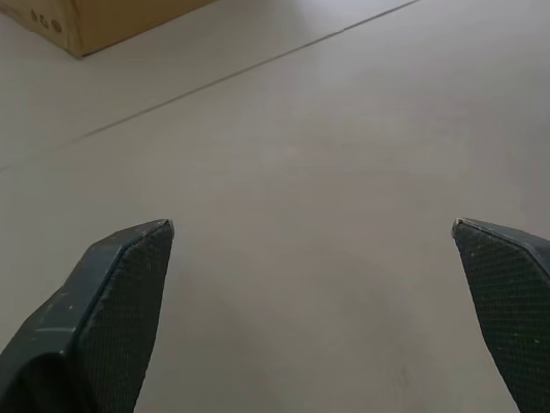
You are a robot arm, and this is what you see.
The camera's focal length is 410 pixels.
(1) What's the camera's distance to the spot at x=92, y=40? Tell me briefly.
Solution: About 26.7 cm from the camera.
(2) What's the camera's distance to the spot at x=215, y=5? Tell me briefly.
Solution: About 33.5 cm from the camera.
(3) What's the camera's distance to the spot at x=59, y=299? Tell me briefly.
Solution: About 6.2 cm from the camera.
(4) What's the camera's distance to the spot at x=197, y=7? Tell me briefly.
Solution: About 31.8 cm from the camera.
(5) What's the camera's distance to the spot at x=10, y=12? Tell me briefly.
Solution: About 30.0 cm from the camera.
